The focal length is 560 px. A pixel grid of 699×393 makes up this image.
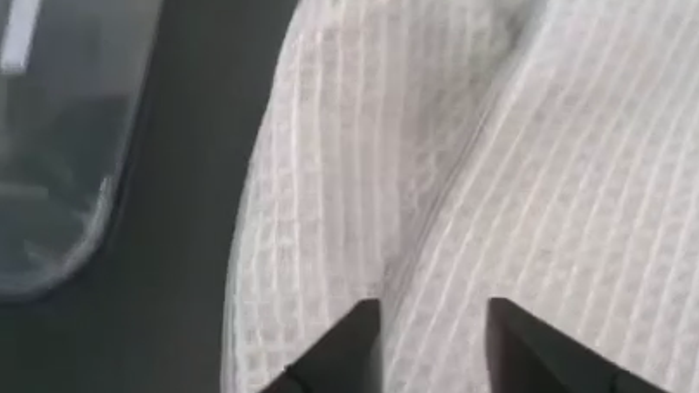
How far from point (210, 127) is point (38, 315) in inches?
3.19

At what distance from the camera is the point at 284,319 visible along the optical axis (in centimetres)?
16.7

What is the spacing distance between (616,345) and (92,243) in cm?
16.3

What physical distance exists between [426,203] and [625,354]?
0.234ft

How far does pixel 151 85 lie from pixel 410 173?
0.338 ft

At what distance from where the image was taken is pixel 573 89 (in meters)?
0.184

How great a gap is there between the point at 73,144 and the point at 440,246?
0.133 m

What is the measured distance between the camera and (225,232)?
183mm

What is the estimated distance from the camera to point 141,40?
0.727 ft

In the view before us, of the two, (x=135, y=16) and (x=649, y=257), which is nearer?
(x=649, y=257)

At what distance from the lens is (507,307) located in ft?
0.325

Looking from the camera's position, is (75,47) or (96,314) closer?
(96,314)

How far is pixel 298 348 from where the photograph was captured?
0.161 m

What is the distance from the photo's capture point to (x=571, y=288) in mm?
156

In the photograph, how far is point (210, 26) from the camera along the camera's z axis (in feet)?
0.731

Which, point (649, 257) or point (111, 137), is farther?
point (111, 137)

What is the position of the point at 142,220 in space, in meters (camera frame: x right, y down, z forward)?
(-0.067, 0.008, 0.188)

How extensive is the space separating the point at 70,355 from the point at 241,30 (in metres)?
0.129

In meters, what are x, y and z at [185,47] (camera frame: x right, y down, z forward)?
(-0.061, -0.056, 0.219)

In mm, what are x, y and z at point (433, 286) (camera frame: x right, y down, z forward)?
(25, 26, 162)

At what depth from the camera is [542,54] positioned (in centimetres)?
19.0
